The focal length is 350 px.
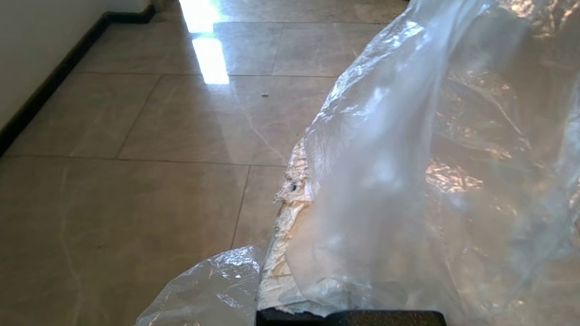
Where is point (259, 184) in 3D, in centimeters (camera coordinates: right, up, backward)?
(-8.2, -5.8, -95.1)

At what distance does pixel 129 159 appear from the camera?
41.03 inches

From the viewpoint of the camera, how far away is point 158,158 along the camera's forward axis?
40.73 inches

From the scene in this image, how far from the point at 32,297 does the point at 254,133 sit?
0.669m

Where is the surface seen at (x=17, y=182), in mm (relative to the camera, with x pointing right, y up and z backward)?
(-772, -56, -1010)

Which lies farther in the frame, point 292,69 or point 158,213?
point 292,69

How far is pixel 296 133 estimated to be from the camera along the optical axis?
105.0 cm

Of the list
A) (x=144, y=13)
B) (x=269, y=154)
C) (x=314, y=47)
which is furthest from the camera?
(x=144, y=13)

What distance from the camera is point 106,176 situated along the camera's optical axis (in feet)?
3.294

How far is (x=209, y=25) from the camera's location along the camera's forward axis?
1519 mm

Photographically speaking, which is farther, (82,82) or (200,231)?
(82,82)

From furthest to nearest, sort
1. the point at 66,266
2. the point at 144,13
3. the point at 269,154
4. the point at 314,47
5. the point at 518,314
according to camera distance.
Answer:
the point at 144,13, the point at 314,47, the point at 269,154, the point at 66,266, the point at 518,314

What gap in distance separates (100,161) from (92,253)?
303mm

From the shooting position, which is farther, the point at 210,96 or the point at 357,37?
the point at 357,37

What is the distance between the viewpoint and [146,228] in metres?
0.886

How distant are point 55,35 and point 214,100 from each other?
0.648 metres

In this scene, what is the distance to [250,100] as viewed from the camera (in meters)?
1.178

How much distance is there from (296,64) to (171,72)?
461 mm

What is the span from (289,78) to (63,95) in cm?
80.2

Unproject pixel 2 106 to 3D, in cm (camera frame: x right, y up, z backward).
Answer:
(-87.6, 17.2, -109.1)

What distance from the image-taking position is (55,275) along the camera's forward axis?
820 mm

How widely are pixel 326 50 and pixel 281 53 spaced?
17.3 cm

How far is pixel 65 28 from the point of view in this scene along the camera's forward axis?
1.328 m
